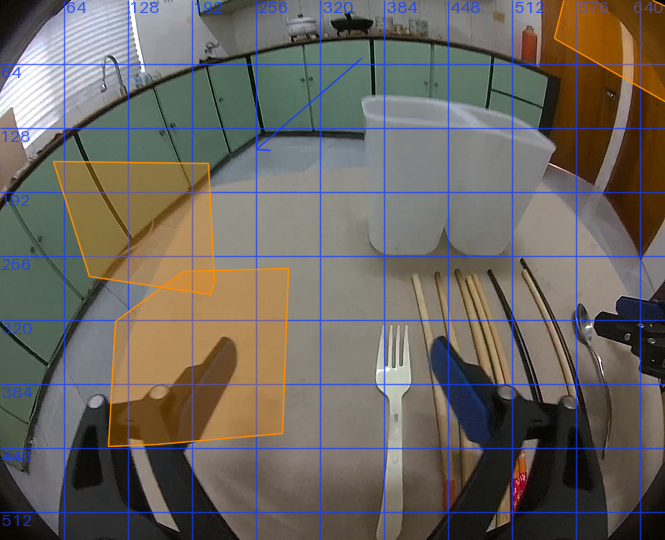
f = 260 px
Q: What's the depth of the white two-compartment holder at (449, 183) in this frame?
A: 16.0 cm
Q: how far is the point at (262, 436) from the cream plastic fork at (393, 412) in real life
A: 8.3 cm
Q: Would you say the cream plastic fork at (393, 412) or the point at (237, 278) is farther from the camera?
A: The point at (237, 278)
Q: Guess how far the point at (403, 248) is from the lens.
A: 21.3 cm
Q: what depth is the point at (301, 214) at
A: 26.9 cm
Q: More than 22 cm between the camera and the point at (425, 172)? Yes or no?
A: No
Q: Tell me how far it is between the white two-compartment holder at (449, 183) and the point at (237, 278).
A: 19.1 cm
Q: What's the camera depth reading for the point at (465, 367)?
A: 8.3 cm
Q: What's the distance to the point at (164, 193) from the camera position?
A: 117.2 cm
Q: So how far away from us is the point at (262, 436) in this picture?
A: 13.2 cm
